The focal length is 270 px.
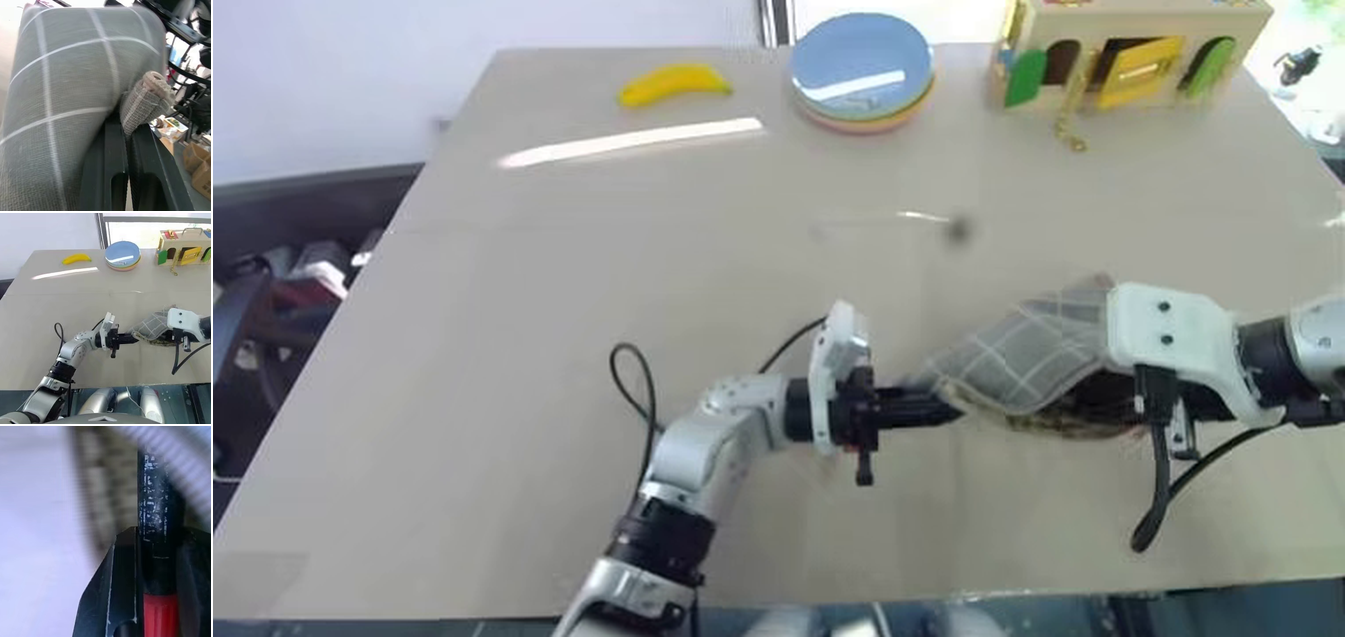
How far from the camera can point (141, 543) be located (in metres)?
0.09

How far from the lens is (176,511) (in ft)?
0.26

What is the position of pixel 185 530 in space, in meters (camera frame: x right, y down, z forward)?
(0.026, 0.000, 0.084)

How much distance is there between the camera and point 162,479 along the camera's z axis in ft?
0.24

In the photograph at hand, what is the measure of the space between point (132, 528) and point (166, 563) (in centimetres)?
1.6

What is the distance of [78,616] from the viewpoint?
0.06 m

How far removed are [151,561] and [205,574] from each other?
0.98 inches

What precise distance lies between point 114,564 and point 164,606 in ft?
0.11

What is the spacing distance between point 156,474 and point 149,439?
1.2cm

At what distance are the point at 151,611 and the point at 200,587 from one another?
36 millimetres

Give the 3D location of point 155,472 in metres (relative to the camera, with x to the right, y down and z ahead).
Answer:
(0.014, -0.017, 0.073)

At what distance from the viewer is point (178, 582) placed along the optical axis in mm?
79

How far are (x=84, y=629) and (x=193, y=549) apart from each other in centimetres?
3.6

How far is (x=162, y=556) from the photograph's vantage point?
0.09m

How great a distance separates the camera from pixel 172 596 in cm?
9.1

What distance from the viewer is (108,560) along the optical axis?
0.07 meters

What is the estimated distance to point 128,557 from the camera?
7.4 centimetres

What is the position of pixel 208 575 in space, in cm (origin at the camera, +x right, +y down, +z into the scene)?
(2.5, 1.1, 6.3)
